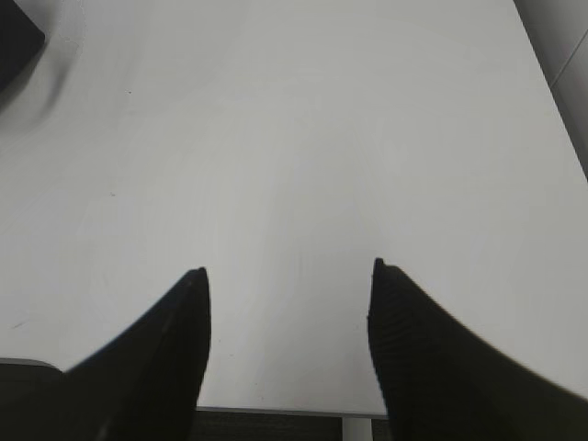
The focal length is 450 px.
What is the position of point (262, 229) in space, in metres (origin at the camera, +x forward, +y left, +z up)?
(0.384, 0.029, -0.022)

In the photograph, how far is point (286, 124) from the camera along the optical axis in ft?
1.487

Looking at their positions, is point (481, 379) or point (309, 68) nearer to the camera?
point (481, 379)

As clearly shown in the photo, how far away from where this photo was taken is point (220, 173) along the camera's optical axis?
417 mm

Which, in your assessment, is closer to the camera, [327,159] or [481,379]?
[481,379]

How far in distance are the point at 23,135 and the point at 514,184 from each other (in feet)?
1.514

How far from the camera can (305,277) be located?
0.361 meters

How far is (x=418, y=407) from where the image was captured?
3.43 inches

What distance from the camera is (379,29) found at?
1.791 ft

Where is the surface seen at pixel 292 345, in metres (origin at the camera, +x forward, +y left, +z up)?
(0.330, 0.003, -0.104)

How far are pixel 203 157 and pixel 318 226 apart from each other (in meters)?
0.130

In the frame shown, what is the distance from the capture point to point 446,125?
1.506ft

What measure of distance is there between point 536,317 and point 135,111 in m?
0.403

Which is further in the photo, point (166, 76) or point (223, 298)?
point (166, 76)

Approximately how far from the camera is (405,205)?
403 mm

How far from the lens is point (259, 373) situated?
1.047 ft

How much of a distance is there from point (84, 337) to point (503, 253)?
0.335 metres
